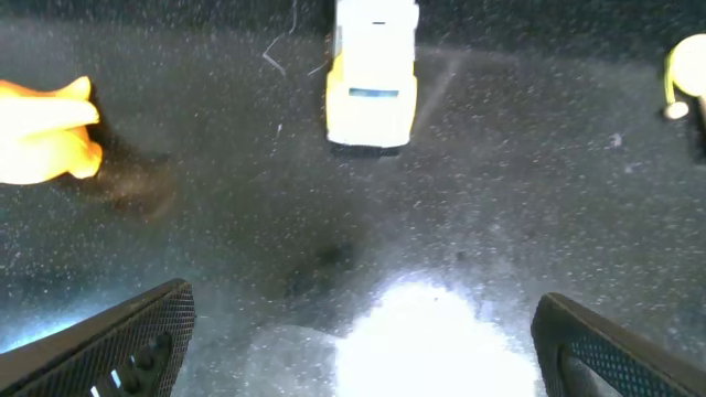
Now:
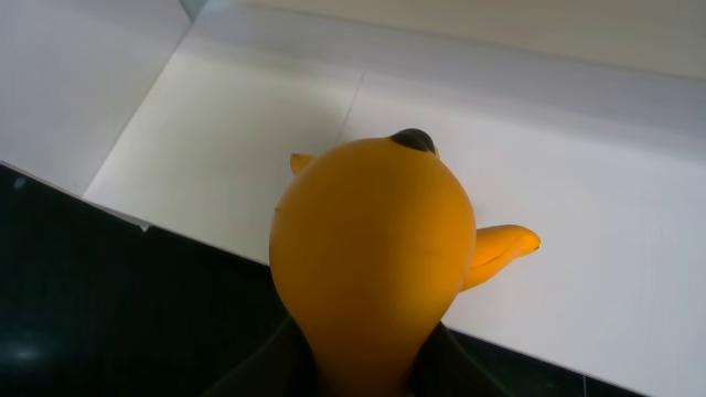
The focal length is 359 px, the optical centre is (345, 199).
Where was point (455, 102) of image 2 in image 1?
out of view
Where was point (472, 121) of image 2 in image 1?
out of view
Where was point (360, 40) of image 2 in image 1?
out of view
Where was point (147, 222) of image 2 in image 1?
out of view
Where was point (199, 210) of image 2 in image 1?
out of view
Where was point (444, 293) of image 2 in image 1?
moved
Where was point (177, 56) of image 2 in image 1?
out of view
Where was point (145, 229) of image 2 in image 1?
out of view
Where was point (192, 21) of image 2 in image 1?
out of view
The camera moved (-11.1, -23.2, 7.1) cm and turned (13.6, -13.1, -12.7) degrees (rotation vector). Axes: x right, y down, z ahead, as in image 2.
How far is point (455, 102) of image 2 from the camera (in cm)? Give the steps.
Same point in image 1: out of view, so can't triangulate
Depth ≈ 24.0 cm
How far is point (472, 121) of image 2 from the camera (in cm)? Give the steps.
Same point in image 1: out of view, so can't triangulate
Depth ≈ 23.3 cm
